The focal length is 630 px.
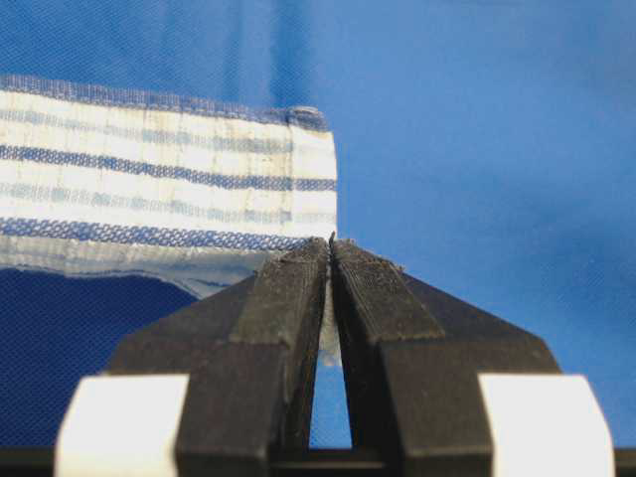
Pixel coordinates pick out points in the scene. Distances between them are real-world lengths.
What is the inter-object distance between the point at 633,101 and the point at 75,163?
0.25 m

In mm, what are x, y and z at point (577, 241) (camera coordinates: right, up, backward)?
(115, -3, -268)

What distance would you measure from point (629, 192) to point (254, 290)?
23.4cm

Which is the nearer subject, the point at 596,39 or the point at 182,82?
the point at 182,82

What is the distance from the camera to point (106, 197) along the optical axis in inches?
8.77

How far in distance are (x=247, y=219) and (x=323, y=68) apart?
0.08 metres

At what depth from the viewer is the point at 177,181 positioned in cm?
23.0

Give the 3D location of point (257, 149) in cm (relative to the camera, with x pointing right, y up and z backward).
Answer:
(-1.9, 3.2, -24.0)

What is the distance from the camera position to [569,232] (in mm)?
268

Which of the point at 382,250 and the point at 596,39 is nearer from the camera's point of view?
the point at 382,250

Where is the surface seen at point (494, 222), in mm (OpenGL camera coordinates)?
(78, 5, -262)

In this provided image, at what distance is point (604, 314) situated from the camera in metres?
0.26

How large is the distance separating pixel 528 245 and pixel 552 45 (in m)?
0.10

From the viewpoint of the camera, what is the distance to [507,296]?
252 millimetres

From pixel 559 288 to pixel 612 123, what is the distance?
89 millimetres

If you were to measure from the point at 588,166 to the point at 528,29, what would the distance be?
72 mm

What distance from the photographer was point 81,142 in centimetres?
22.9

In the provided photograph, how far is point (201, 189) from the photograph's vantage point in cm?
23.1

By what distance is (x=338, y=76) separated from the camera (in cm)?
26.7

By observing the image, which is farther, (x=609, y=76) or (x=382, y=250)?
(x=609, y=76)

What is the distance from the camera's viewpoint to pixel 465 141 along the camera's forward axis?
0.27 m
